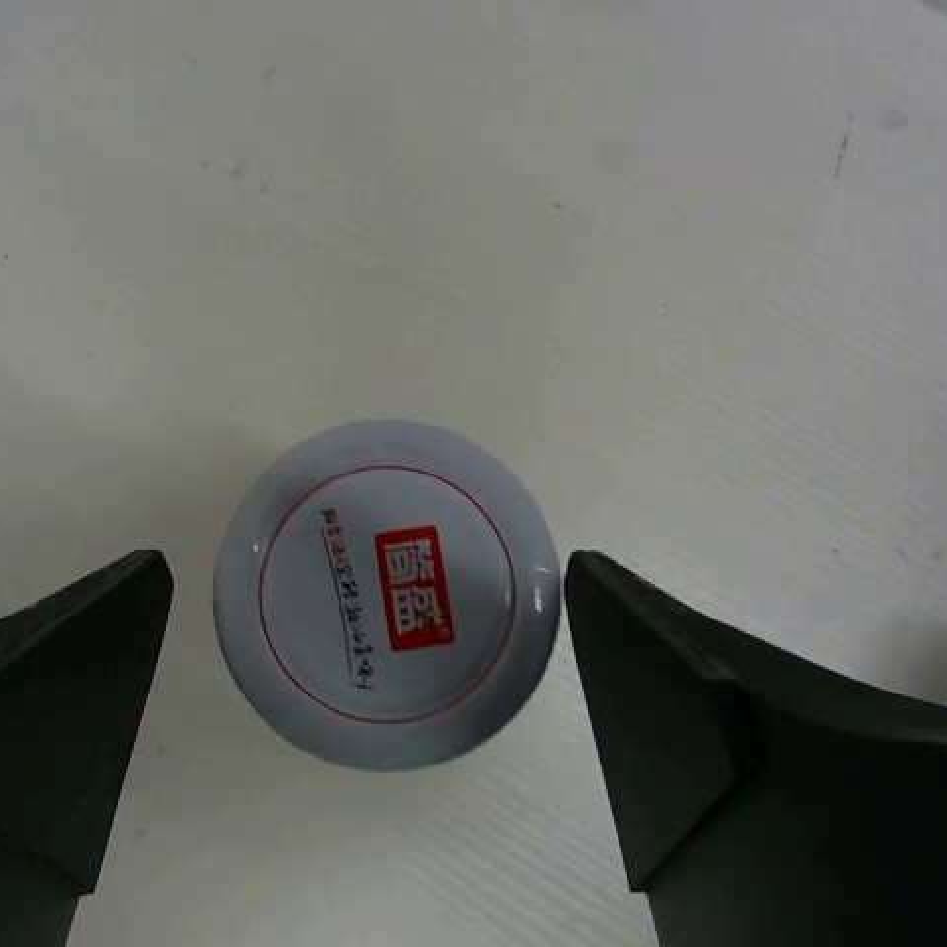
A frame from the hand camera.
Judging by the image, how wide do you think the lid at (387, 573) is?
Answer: 6.0 centimeters
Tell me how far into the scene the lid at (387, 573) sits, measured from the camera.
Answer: 13.4 centimeters
